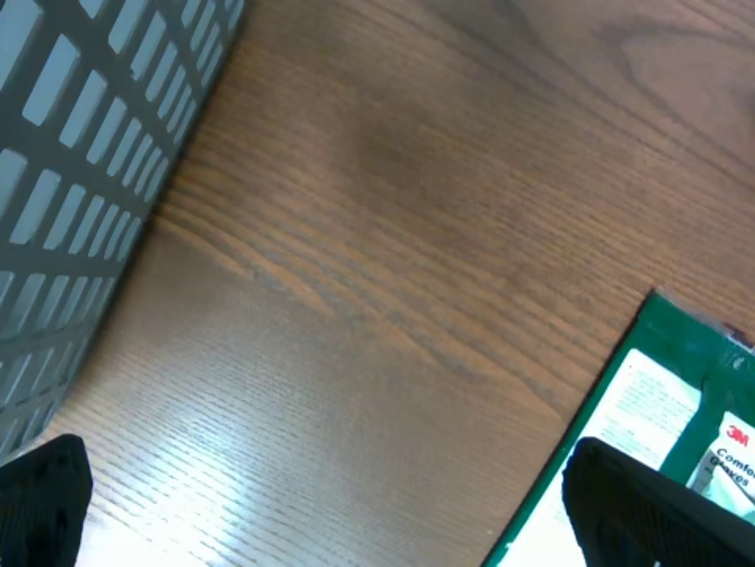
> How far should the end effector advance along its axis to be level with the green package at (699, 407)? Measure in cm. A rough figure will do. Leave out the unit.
19
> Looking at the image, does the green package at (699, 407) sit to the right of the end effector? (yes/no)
yes
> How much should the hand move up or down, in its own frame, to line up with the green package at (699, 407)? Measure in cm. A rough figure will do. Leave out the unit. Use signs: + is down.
14
